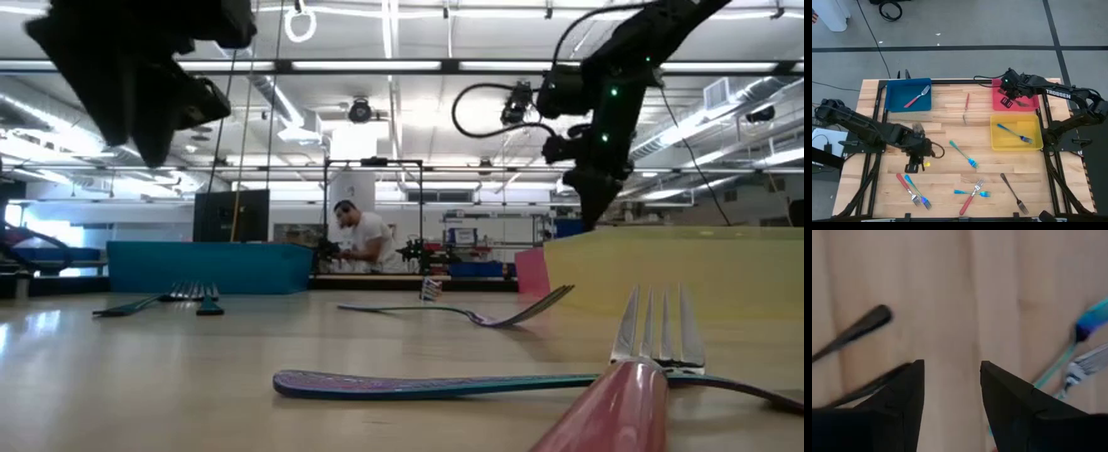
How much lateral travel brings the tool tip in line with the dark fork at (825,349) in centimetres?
Left: 11.5 cm.

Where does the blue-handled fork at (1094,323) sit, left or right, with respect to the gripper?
Right.

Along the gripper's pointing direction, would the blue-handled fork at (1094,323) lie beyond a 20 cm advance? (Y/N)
N.

